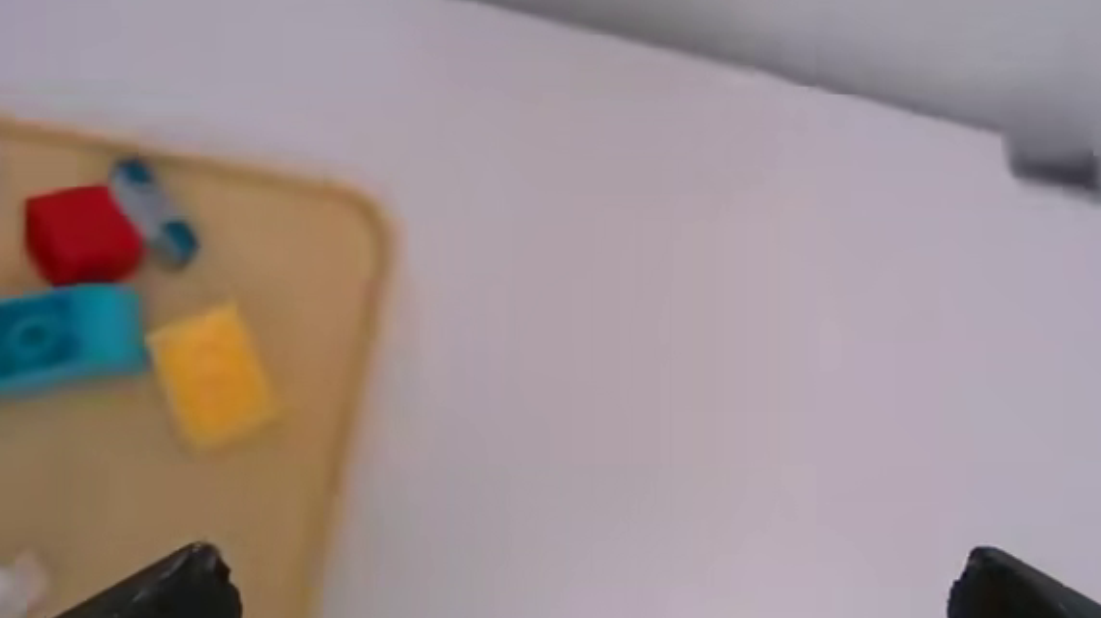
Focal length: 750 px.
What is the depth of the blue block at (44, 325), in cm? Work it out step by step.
Real span ≈ 3.4 cm
Endpoints: (39, 293), (55, 384)
Span in pixels = √((55 − 39)² + (384 − 293)²) = 92 px
Depth = focal length × real span / span in pixels = 750 × 3.4 / 92 = 27.7 cm
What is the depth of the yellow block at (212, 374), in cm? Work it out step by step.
Real span ≈ 5.2 cm
Endpoints: (189, 317), (239, 440)
Span in pixels = √((239 − 189)² + (440 − 317)²) = 133 px
Depth = focal length × real span / span in pixels = 750 × 5.2 / 133 = 29.3 cm
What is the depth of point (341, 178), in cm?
33.8
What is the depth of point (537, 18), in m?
0.39
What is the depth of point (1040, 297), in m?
0.40
